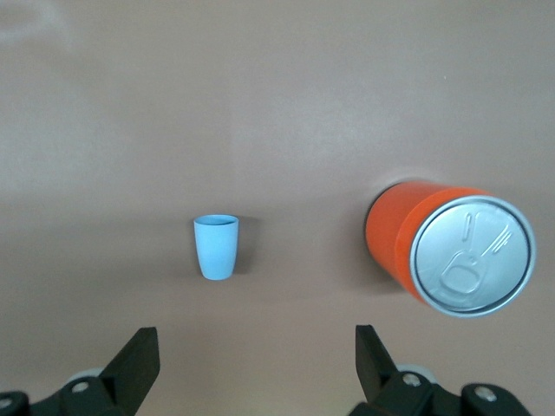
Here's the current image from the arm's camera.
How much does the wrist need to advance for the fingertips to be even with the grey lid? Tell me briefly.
About 26.7cm.
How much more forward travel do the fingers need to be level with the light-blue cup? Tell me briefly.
About 42.2cm along the axis.
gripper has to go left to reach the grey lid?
nope
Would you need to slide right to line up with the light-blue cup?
nope
